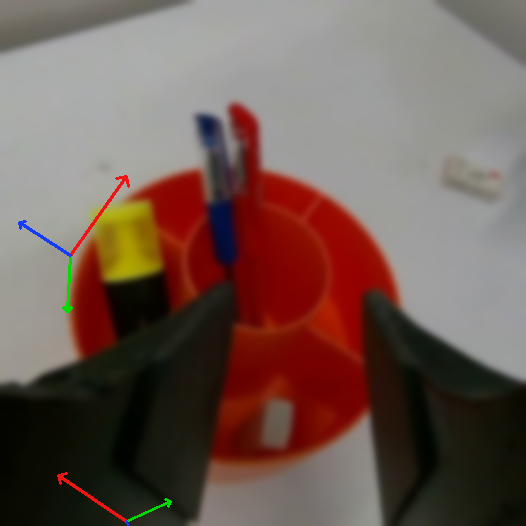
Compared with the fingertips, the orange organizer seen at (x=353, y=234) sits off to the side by 3 centimeters to the right.
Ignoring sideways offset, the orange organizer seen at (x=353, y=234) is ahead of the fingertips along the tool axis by 8 centimeters.
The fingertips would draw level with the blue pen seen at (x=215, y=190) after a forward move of 5 centimeters.
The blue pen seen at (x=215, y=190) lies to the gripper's left.
